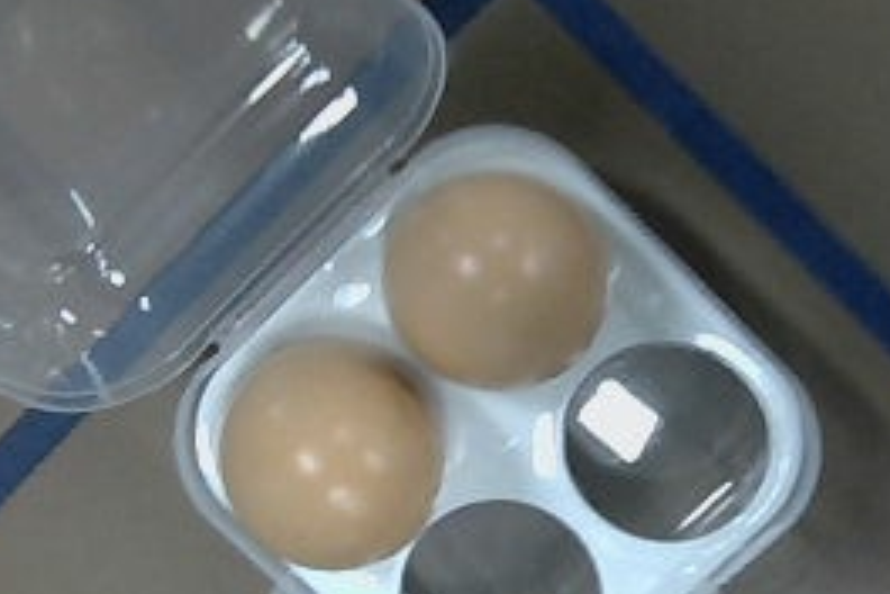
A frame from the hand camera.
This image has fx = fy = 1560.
Which direction, right or left, should a viewer glance to move from the lid over to the brown egg at (328,447) in this picture?
Right.
After a horizontal flip of the picture, would the lid sit further to the right or left than the brown egg at (328,447)?
Right.
